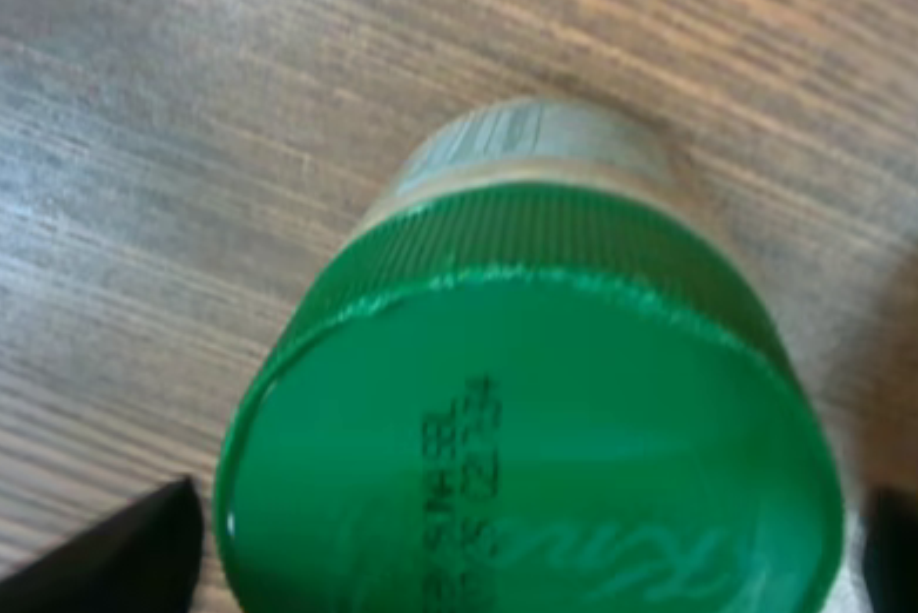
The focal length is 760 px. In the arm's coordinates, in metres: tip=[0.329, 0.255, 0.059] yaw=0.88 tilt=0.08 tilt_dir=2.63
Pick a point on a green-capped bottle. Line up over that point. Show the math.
Green-capped bottle: at (529, 435)
Going straight down, the gripper lands at: (530, 522)
Gap right in the image ~ 0.001 m
Gap up in the image ~ 0.021 m
Image right, in the arm's axes = (cos(yaw), sin(yaw)) = (cos(0.88), sin(0.88)) = (0.637, 0.771)
Image up, in the arm's axes = (-sin(yaw), cos(yaw)) = (-0.771, 0.637)
Move = gap right * image right + gap up * image up = 0.001 * (0.637, 0.771) + 0.021 * (-0.771, 0.637) = (-0.016, 0.014) m
Target = tip + move = (0.329, 0.255) + (-0.016, 0.014) = (0.313, 0.269) m
Length of the move = sqrt((-0.016)**2 + 0.014**2) = 0.021 m
Lined up before moving (within 0.02 m)? 0.021 >= 0.02, so no
